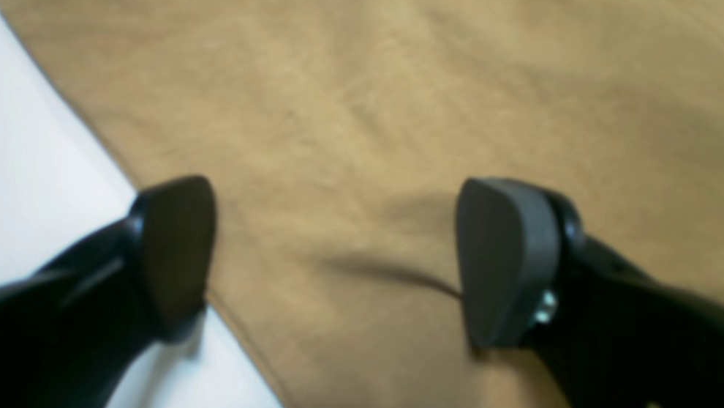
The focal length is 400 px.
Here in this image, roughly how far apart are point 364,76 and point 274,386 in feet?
0.298

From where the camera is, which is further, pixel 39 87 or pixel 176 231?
pixel 39 87

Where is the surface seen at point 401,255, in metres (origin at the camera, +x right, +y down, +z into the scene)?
(0.010, 0.014, 0.106)

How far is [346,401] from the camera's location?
0.095 metres

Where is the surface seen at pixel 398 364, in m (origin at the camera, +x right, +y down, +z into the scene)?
(0.009, 0.041, 0.099)

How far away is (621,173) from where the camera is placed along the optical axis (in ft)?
0.403

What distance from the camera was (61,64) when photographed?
11.9 cm

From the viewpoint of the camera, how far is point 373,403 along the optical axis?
0.095m

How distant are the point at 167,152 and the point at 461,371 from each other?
10.0cm

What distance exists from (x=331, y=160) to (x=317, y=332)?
0.048 metres

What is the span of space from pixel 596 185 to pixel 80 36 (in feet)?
0.540

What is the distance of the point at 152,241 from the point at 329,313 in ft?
0.160

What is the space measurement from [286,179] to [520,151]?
0.230ft

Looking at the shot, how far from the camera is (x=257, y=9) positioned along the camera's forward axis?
12.5 centimetres

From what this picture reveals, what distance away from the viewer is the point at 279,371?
0.096 m

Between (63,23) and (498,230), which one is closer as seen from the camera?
(498,230)

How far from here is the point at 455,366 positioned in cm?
9.9

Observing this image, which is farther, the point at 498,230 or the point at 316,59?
the point at 316,59

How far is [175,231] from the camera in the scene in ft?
0.256

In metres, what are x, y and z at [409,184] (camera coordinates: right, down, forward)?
(0.013, -0.005, 0.113)

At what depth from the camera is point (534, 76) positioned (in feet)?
0.415
